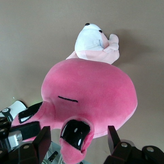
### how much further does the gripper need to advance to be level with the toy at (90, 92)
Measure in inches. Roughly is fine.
Approximately 2 inches.

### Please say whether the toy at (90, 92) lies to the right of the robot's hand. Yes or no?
Yes.

